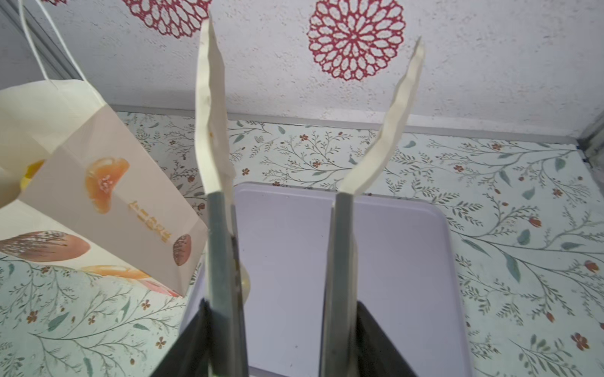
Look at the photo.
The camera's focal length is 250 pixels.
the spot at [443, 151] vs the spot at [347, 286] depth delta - 42.5 cm
